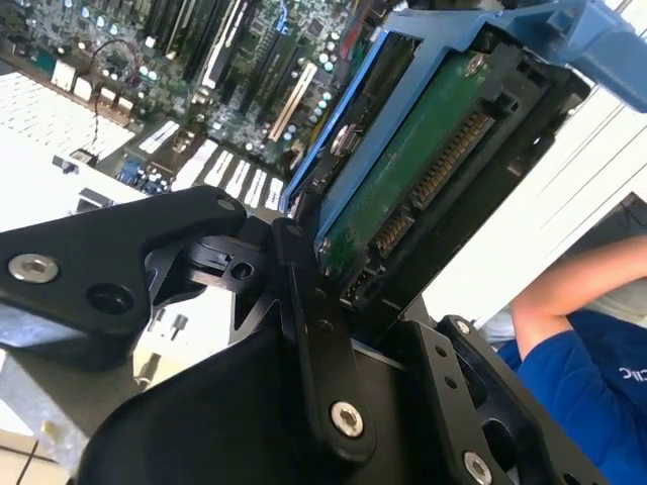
Depth estimate for the disk seen at x=425, y=173, please. In centimetres, please. A rough figure will do. Tell me briefly.
Estimated at 9 cm.
Q: distance between the spot at x=601, y=279 and the disk seen at x=425, y=173, in centimetres? A rough figure will do. Tell me briefly.
approx 76 cm
Check the photo: how much farther is the spot at x=637, y=217 than the spot at x=43, y=78, in centimetres? A rough figure will do. Tell me briefly.
Around 37 cm, I think.
